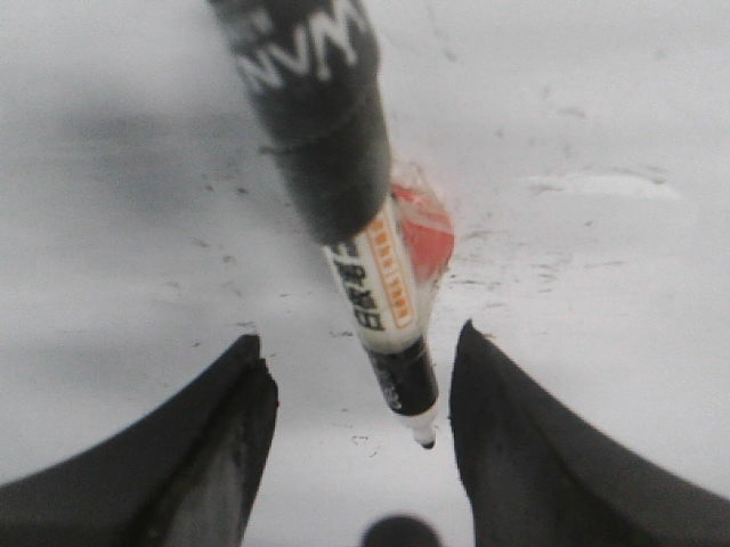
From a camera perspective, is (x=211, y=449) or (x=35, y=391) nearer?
(x=211, y=449)

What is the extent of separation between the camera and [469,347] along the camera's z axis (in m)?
0.117

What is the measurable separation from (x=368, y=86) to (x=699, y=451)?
0.637 ft

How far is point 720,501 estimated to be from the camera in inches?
2.61

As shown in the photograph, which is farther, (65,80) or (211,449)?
(65,80)

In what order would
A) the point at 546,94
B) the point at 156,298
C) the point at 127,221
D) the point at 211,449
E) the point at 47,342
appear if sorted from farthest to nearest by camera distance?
the point at 47,342 > the point at 156,298 > the point at 127,221 > the point at 546,94 > the point at 211,449

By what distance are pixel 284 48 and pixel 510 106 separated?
0.168 ft

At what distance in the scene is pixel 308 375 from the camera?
18.3 cm

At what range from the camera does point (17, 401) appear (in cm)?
21.1

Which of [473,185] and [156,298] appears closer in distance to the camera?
[473,185]

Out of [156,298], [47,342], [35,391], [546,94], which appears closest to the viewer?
[546,94]

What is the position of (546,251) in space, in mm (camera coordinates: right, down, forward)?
(43, 1, 134)

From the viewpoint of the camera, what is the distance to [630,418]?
0.187 m

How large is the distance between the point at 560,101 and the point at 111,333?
14.4cm

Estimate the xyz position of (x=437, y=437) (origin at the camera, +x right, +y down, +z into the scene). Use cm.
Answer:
(2.6, 7.0, 20.7)

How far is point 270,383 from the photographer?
0.117m

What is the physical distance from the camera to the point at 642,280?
13.9 centimetres

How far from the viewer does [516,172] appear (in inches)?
4.60

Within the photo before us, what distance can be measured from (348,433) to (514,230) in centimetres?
11.7

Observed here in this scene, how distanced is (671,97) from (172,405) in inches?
3.96

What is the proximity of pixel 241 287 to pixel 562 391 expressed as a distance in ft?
0.347

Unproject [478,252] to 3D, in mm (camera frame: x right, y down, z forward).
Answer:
(27, 1, 136)

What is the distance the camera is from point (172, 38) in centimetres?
9.9
